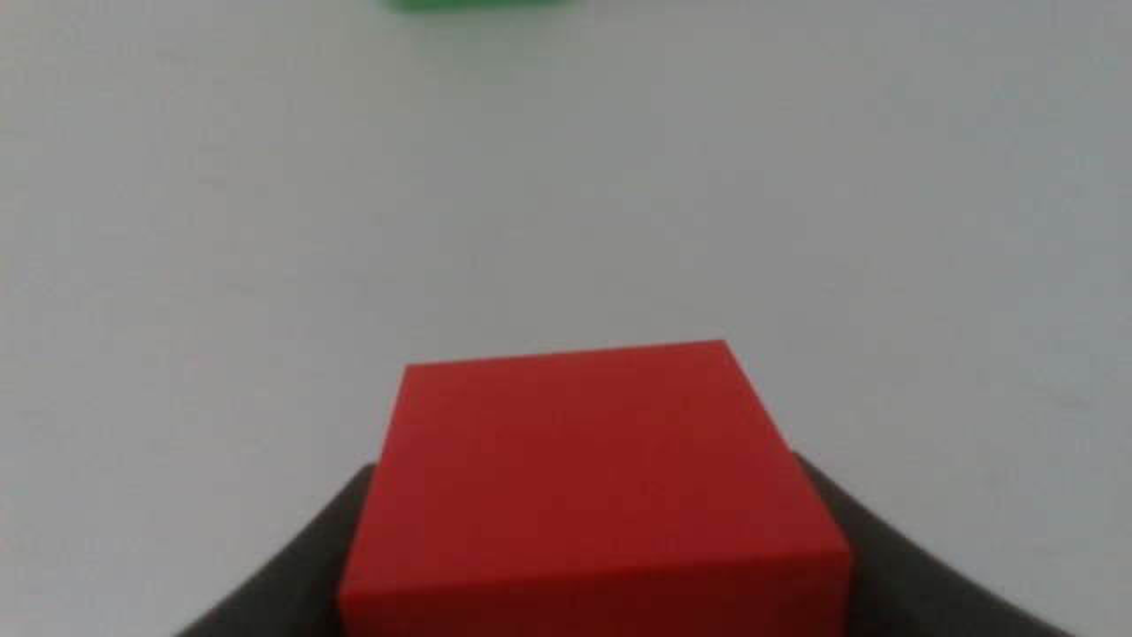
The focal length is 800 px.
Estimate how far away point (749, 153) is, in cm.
24.3
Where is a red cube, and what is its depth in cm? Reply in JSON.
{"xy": [593, 478], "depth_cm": 9.5}
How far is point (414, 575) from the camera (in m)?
0.084
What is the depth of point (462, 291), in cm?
24.2
